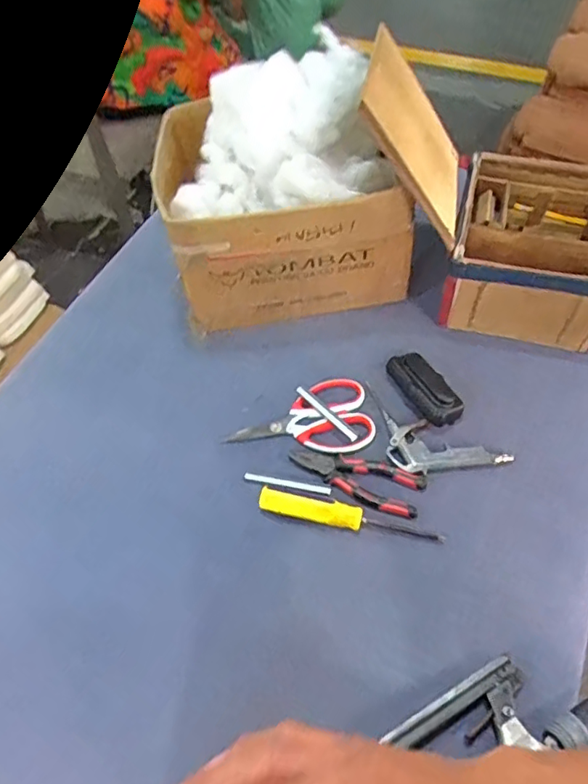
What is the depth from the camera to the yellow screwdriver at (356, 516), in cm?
62.8
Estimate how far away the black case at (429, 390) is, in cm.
70.9
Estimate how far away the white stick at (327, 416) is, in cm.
70.3
